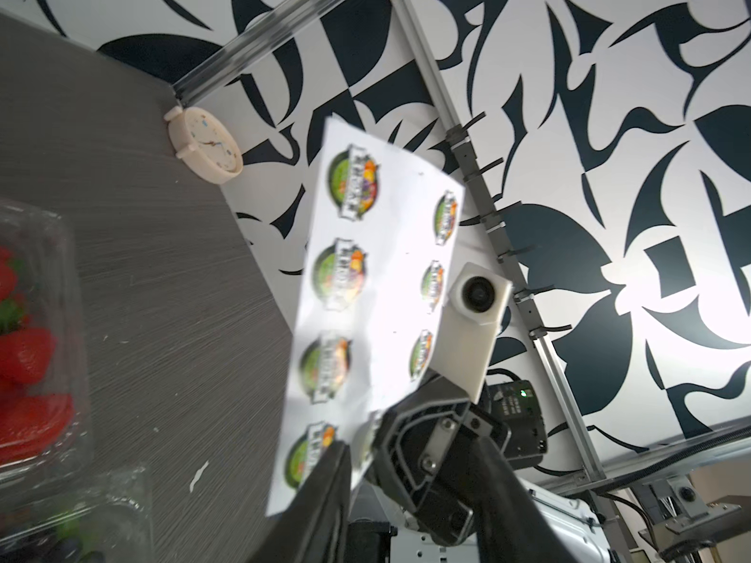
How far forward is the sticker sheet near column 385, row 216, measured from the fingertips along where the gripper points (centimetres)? 4.5cm
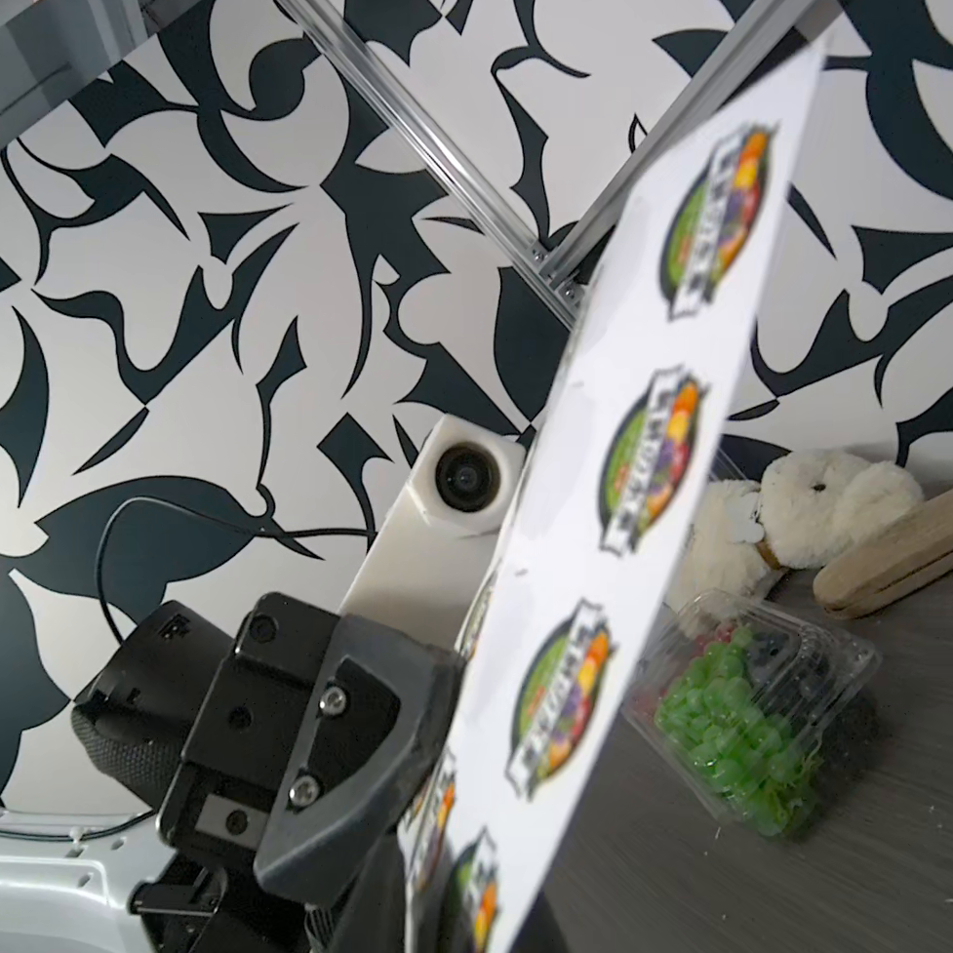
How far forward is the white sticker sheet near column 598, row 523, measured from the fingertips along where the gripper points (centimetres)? 0.5cm
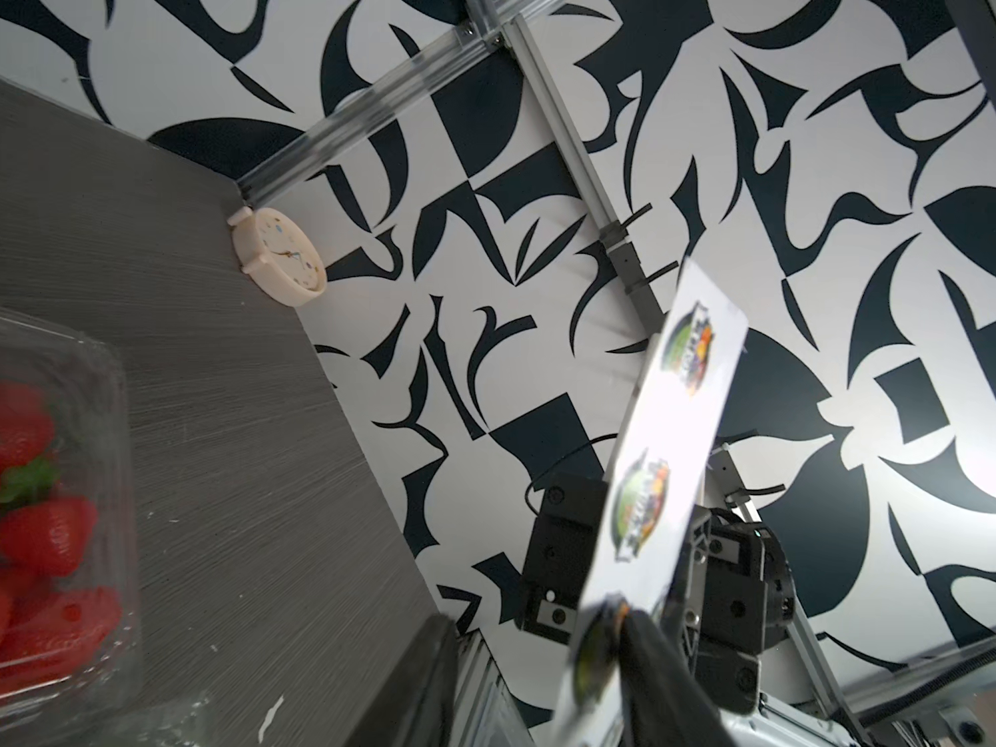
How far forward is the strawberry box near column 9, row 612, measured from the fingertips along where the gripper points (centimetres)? 8.1cm
